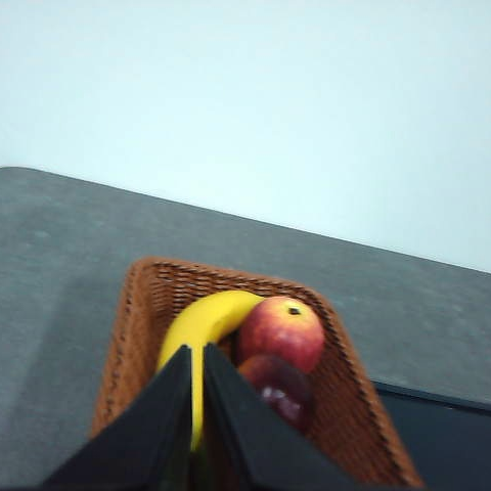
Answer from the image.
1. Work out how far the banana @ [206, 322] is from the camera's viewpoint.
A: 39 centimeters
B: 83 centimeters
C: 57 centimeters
A
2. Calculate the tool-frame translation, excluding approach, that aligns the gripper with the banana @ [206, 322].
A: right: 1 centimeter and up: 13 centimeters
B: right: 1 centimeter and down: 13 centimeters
B
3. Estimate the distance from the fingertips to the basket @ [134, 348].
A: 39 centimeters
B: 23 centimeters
B
